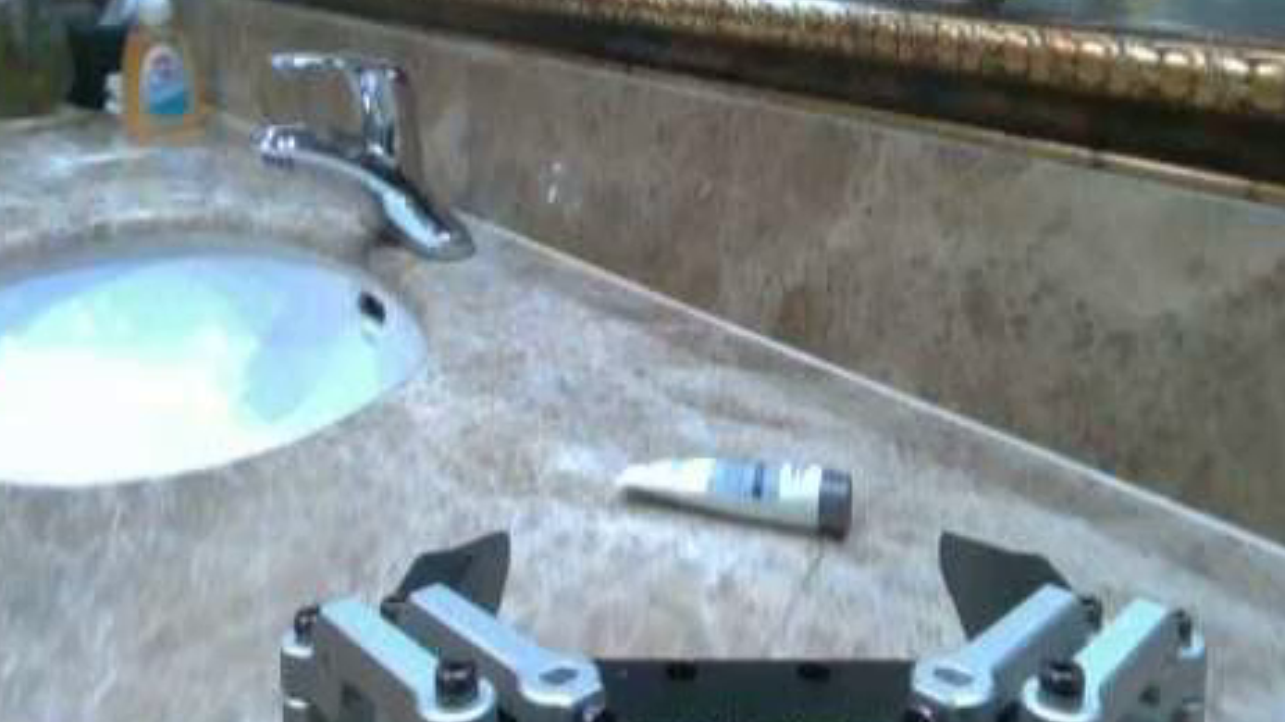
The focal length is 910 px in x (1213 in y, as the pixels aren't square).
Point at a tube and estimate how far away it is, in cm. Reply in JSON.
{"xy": [736, 492], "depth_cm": 44.1}
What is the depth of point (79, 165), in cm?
101.1
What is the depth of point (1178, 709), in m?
0.15
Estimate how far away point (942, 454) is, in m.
0.51
